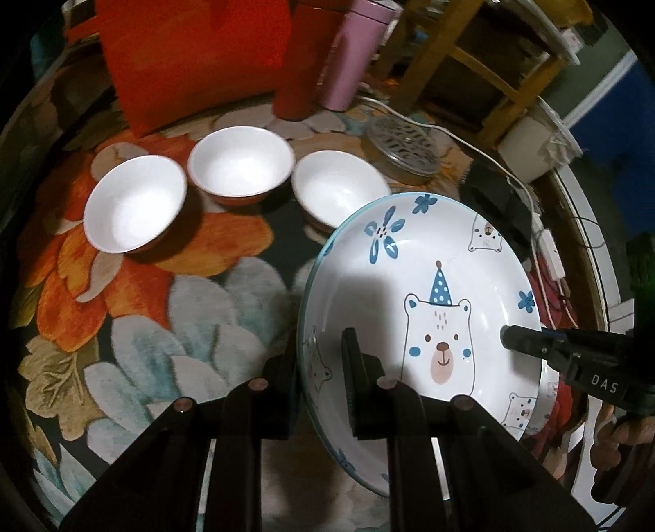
> The surface at (295, 457) and the surface at (510, 114): which one is nearer to the camera? Use a full sentence.
Between the surface at (295, 457) and the surface at (510, 114), the one that comes first in depth is the surface at (295, 457).
> What is the distance between the camera and the surface at (490, 341) (cm)? No need to be exact. Use a full sentence.
Along the camera's viewing axis, the surface at (490, 341) is 16cm out.
> Distance of the surface at (312, 262) from the lens (cm)? No need to be exact. Tell me briefly.
The surface at (312, 262) is at a depth of 27cm.
> Which is nearer to us in this shot, the surface at (457, 196) or the surface at (155, 240)? Use a full sentence.
Comparing the surface at (457, 196) with the surface at (155, 240), the nearer to the camera is the surface at (155, 240).
> Check whether the distance from the camera to the surface at (458, 252) is below 39cm. (yes/no)
yes
